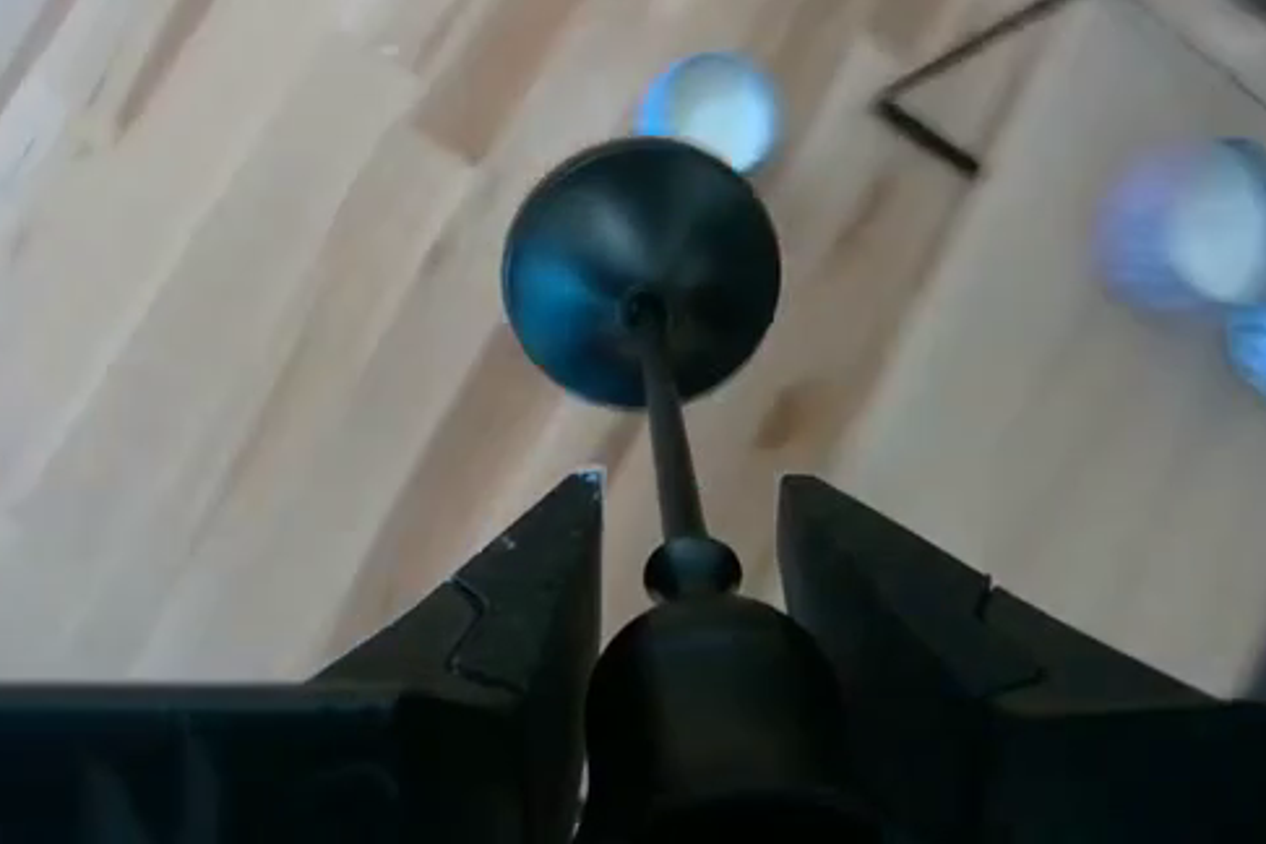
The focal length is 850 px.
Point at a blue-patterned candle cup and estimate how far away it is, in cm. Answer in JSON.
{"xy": [1194, 235], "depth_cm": 28.6}
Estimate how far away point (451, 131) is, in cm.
39.6
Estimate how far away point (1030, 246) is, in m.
0.303
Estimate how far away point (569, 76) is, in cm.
40.9
